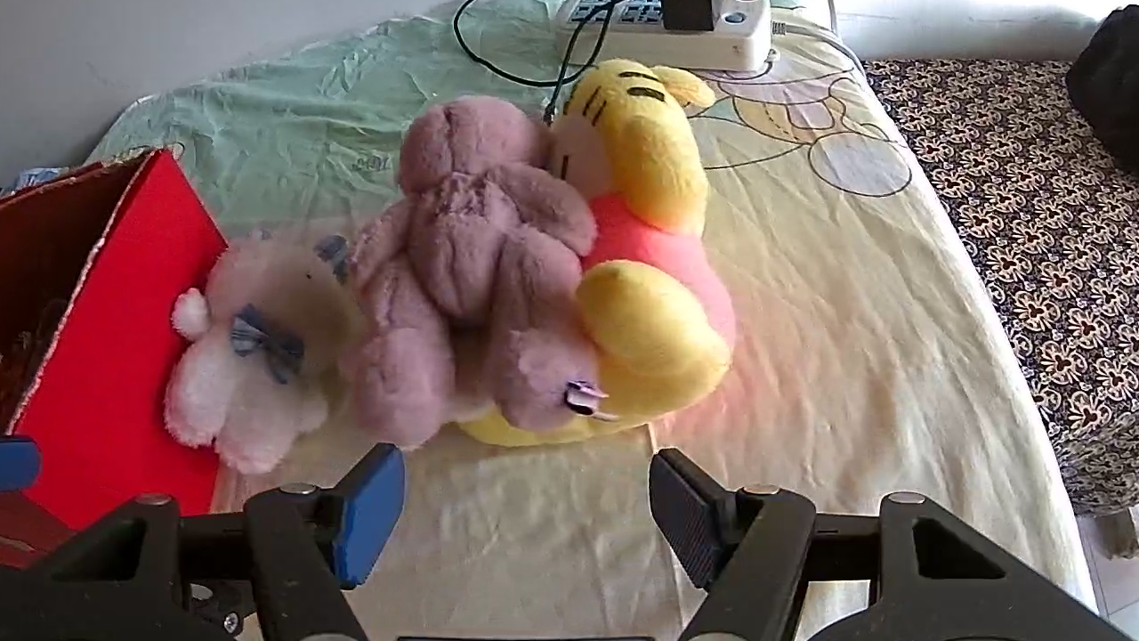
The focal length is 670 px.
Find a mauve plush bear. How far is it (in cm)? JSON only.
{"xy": [465, 278], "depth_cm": 24.2}
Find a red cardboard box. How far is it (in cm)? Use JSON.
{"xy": [119, 238], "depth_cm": 25.9}
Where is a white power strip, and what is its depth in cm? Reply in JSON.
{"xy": [738, 44], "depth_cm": 43.4}
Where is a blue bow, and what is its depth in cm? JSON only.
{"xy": [248, 326], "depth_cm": 29.8}
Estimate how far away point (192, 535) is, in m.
0.08
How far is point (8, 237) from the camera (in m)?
0.34
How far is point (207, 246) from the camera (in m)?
0.33
